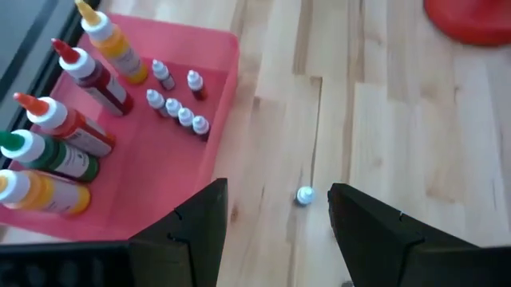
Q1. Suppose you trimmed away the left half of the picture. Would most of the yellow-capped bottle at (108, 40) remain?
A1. No

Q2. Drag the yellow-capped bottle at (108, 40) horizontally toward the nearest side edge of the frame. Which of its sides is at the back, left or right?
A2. Right

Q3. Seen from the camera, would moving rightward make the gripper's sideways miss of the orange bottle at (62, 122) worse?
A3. Yes

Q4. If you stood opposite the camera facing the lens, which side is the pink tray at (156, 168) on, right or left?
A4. Right

